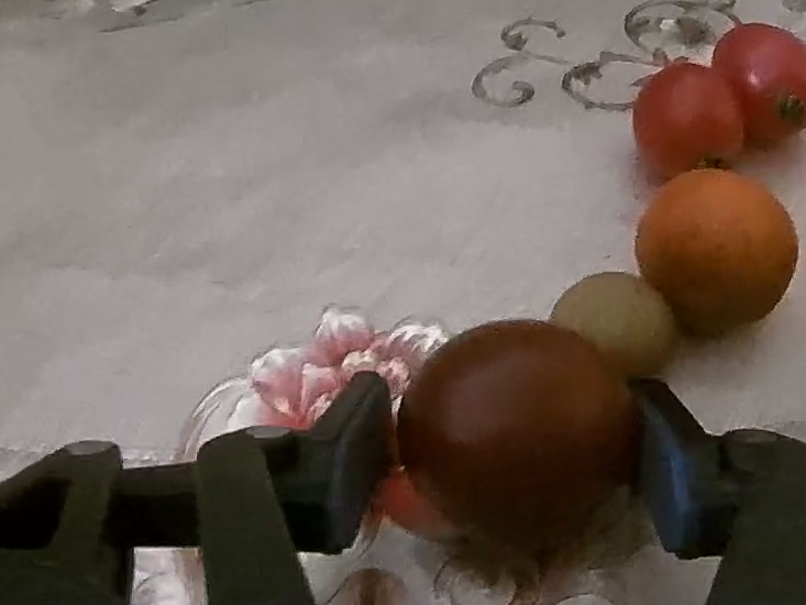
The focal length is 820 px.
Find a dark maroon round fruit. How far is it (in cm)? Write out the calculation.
Location: (516, 426)
Edges: (433, 504), (602, 357)
Span in pixels = sqrt((602 - 433)^2 + (504 - 357)^2) = 224 px
Physical span: about 3.5 cm
Depth = focal length * physical span / span in pixels = 820 * 3.5 / 224 = 12.8 cm
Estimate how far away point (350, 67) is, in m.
0.22
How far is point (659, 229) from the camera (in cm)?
15.6
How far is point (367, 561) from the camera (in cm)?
13.6
